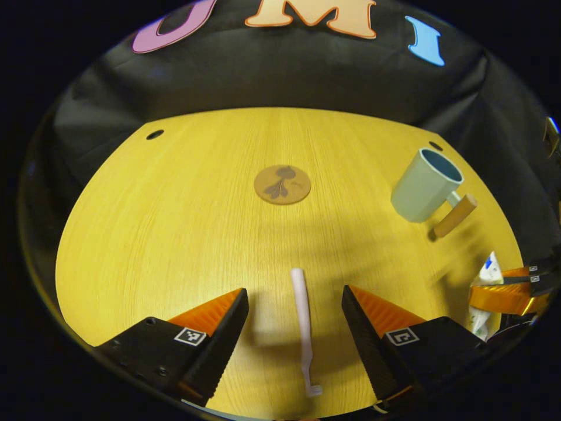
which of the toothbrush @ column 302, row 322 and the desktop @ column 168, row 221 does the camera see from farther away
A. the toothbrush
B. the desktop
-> B.
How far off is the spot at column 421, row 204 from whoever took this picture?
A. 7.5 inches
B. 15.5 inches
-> A.
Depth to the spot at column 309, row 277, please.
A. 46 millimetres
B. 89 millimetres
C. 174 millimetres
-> C.
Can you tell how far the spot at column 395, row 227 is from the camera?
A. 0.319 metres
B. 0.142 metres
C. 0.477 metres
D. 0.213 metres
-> D.
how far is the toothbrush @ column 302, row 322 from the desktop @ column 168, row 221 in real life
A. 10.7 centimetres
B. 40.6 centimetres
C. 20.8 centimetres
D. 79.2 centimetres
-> C.
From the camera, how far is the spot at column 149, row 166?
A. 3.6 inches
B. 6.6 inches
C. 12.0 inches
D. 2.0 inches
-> C.
